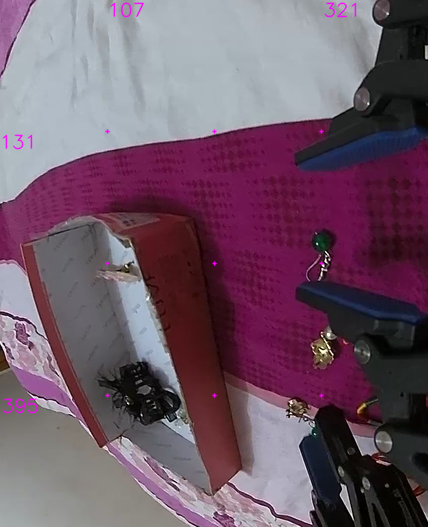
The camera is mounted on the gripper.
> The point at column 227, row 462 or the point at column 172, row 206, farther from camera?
the point at column 227, row 462
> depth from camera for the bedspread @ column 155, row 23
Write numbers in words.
six inches
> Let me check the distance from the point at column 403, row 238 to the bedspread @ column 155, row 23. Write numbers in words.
eight inches
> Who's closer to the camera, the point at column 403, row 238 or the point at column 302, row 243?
the point at column 403, row 238
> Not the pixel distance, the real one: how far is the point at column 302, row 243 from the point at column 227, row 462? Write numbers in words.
nine inches
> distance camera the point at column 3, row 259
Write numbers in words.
thirty-five inches
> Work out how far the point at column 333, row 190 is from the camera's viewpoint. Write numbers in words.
five inches
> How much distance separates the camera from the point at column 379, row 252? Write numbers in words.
five inches
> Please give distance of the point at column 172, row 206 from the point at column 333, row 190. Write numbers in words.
five inches
